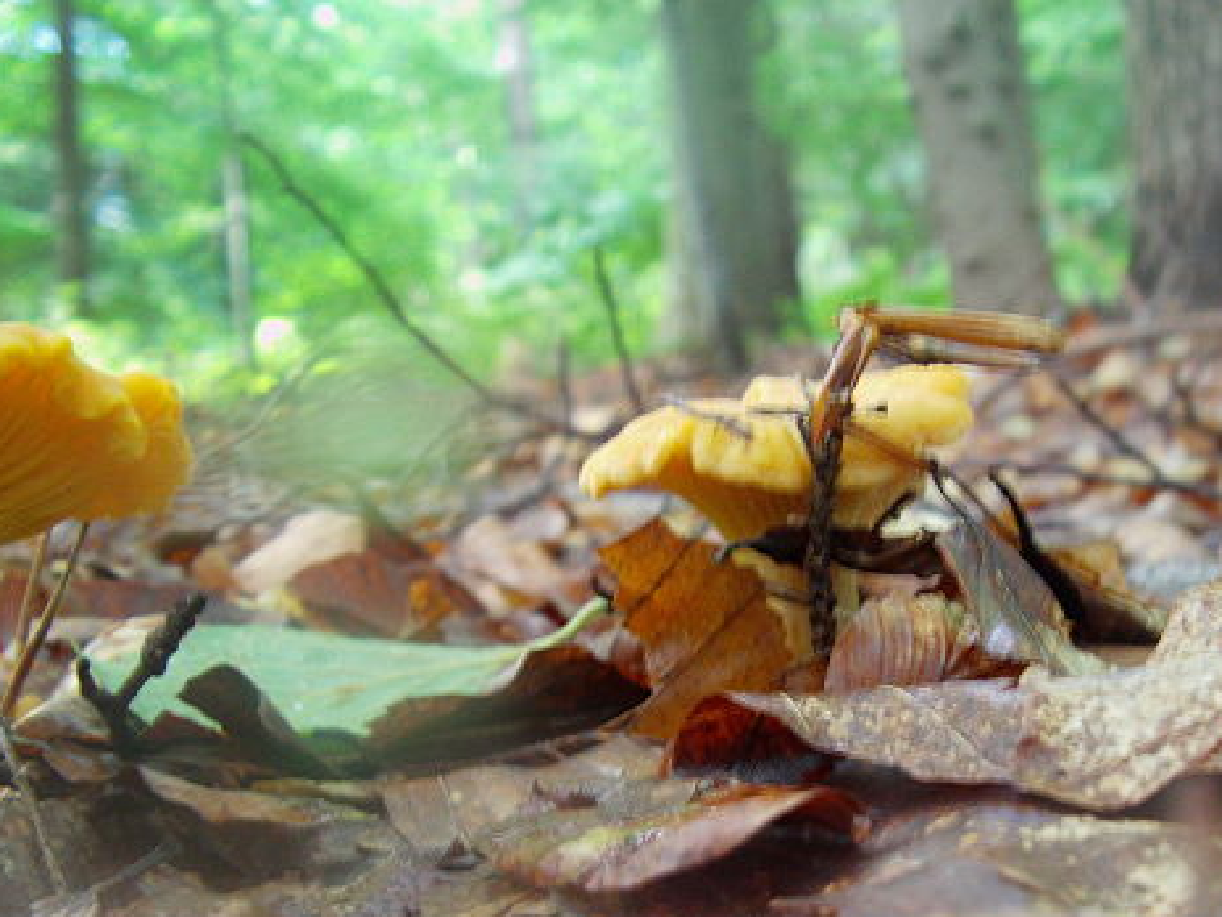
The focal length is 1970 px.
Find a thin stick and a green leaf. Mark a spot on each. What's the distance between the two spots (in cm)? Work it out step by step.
Thin stick: at (370, 272), depth: about 34.2 cm
Green leaf: at (327, 670), depth: about 26.0 cm
Offset in the image plane: about 6.8 cm
Depth offset = 34.2 - 26.0 = 8.2 cm
Distance = sqrt(offset in the image plane^2 + depth offset^2) = sqrt(6.8^2 + 8.2^2) = 10.7 cm
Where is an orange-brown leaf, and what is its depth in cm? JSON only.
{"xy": [693, 623], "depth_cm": 24.8}
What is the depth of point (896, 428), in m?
0.230
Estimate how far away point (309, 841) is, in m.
0.225
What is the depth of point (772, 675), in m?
0.246
